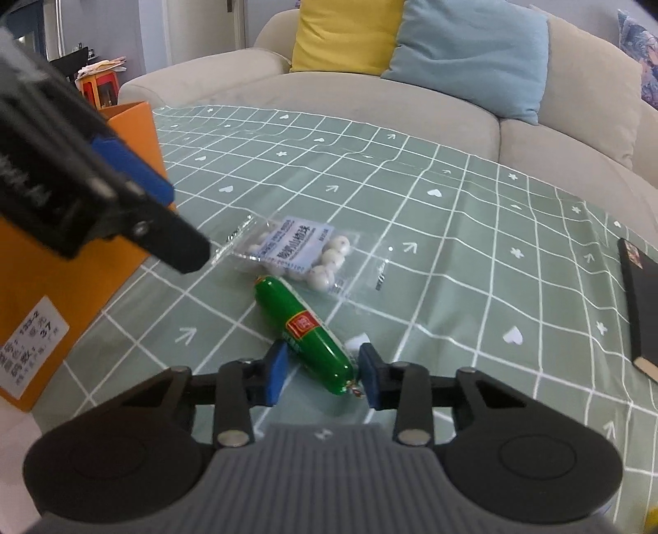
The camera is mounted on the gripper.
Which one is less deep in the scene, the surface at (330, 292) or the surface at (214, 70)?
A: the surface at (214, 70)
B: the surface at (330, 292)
B
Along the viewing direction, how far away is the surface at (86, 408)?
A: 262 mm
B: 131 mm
B
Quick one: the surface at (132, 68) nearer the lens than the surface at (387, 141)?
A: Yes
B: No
B
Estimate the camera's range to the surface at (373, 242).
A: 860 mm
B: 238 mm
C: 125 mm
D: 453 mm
B
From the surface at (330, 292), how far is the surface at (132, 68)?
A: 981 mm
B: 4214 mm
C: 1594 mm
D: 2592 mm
D
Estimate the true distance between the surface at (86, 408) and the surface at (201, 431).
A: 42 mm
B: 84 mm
B
